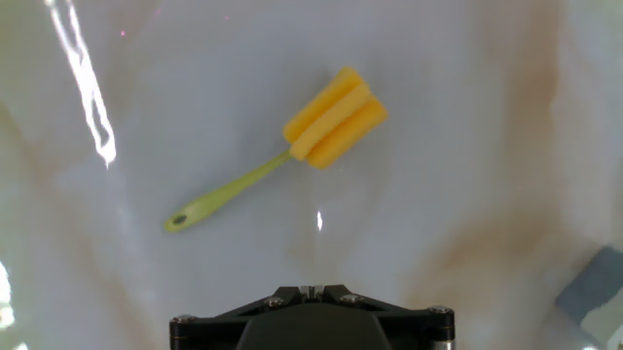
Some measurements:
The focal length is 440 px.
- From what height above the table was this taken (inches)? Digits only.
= 14.3
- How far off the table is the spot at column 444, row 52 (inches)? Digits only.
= 0.0
